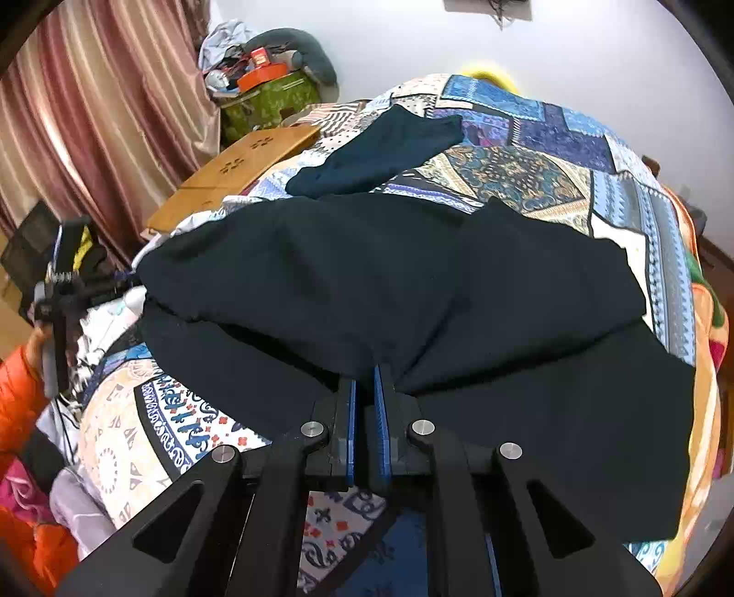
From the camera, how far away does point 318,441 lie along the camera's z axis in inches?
2.82

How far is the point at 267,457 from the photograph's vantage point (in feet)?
0.213

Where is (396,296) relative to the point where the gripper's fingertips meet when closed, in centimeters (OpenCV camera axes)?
(1.7, -4.0, 0.6)

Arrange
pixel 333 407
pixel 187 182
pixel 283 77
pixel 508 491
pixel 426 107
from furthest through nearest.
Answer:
pixel 283 77 > pixel 187 182 > pixel 426 107 > pixel 333 407 > pixel 508 491

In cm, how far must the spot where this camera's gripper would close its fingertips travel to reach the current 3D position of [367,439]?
3.7

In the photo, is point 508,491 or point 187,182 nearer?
point 508,491

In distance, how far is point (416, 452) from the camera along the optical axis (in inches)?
2.75

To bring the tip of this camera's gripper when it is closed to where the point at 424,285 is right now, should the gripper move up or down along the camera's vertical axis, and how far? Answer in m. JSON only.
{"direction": "up", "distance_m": 0.046}

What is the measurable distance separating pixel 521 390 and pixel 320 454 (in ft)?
0.321

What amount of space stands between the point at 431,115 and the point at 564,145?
29.9cm

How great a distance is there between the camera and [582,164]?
0.307 metres

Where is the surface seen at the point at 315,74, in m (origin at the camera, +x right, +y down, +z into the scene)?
(-0.243, -1.321, 1.218)

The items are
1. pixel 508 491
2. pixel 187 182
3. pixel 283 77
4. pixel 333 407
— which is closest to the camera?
pixel 508 491

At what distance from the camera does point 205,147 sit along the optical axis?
4.371 feet

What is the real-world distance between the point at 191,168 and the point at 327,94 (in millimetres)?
950

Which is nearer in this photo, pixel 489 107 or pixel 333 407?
pixel 333 407

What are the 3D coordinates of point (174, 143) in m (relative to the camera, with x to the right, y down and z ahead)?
(-1.051, -0.921, 1.176)

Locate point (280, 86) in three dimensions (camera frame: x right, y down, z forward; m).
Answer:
(-0.418, -1.166, 1.146)

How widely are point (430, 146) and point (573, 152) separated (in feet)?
0.884

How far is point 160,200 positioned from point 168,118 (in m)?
0.498

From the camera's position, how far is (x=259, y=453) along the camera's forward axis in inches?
2.68

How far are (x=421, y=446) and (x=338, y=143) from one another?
24.12 inches

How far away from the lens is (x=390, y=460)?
0.219 ft

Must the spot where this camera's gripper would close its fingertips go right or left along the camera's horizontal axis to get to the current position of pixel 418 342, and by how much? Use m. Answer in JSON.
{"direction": "right", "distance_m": 0.026}

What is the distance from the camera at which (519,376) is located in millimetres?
117

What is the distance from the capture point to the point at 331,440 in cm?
7.5

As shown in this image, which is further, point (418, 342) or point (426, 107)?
point (426, 107)
